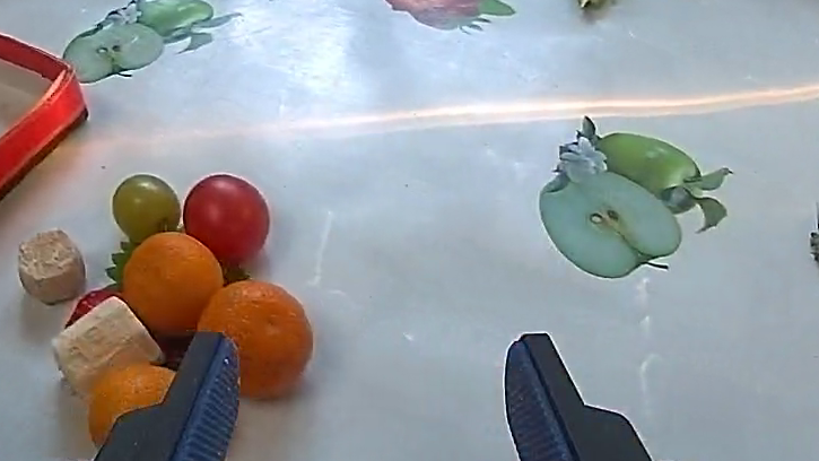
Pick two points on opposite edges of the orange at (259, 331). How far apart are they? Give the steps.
Physical size ≈ 3.7 cm
Opposite edges: (227, 284), (295, 384)
Apparent size = √((295 − 227)² + (384 − 284)²) = 121 px
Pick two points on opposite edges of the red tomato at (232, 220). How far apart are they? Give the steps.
Physical size ≈ 3.3 cm
Opposite edges: (192, 188), (262, 244)
Apparent size = √((262 − 192)² + (244 − 188)²) = 90 px
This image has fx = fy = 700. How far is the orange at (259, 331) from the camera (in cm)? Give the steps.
Depth = focal length × physical size ÷ apparent size = 700 × 3.7 ÷ 121 = 21.4 cm
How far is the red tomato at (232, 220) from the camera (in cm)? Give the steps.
Depth = focal length × physical size ÷ apparent size = 700 × 3.3 ÷ 90 = 25.7 cm
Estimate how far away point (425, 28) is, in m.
0.37
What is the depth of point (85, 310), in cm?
23.9
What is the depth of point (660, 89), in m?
0.34
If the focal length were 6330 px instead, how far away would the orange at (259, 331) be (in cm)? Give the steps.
Depth = focal length × physical size ÷ apparent size = 6330 × 3.7 ÷ 121 = 193.6 cm
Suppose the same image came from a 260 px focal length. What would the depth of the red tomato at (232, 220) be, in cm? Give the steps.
Depth = focal length × physical size ÷ apparent size = 260 × 3.3 ÷ 90 = 9.5 cm
